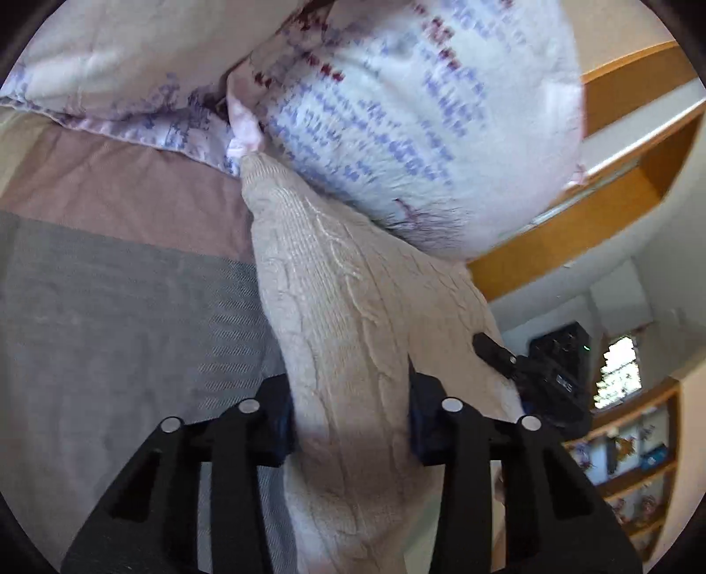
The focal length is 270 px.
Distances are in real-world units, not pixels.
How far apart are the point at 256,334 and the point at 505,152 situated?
0.882 ft

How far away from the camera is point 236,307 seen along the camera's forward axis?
0.12m

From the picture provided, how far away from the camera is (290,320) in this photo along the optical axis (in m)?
0.10

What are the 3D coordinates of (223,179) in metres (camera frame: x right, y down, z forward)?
(-0.078, -0.067, 0.141)

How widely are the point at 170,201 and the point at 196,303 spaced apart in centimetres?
5.5

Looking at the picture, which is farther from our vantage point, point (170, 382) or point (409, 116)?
point (409, 116)

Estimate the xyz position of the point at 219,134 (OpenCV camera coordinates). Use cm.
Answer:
(-8.8, -10.3, 14.2)

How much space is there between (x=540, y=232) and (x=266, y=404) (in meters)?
1.77

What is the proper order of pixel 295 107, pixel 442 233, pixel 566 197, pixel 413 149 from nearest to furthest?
pixel 295 107 < pixel 413 149 < pixel 442 233 < pixel 566 197

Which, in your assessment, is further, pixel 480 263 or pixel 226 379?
pixel 480 263

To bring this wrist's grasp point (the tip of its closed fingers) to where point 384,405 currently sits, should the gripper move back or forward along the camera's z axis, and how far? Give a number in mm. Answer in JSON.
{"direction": "back", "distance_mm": 42}

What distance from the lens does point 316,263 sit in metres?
0.11

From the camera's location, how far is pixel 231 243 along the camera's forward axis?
13.0 centimetres

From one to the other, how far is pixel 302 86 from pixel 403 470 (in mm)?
231

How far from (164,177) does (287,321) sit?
0.337 feet

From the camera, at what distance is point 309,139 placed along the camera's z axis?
185 millimetres

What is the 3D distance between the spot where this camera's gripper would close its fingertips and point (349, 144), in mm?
165

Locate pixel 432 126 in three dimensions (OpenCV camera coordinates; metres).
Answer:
(0.066, -0.135, 0.188)

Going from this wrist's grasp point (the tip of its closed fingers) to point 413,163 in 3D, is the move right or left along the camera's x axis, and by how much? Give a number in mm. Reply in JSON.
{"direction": "right", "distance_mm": 55}

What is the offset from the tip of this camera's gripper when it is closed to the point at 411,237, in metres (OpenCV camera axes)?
(0.073, -0.101, 0.197)

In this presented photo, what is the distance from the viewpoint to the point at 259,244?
0.12 metres

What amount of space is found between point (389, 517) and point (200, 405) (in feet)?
0.26

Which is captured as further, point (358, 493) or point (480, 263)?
point (480, 263)

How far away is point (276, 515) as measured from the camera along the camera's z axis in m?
0.08

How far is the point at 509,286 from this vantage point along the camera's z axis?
1.49 metres

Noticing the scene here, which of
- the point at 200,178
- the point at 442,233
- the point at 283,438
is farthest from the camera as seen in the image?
the point at 442,233

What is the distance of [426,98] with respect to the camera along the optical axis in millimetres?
167
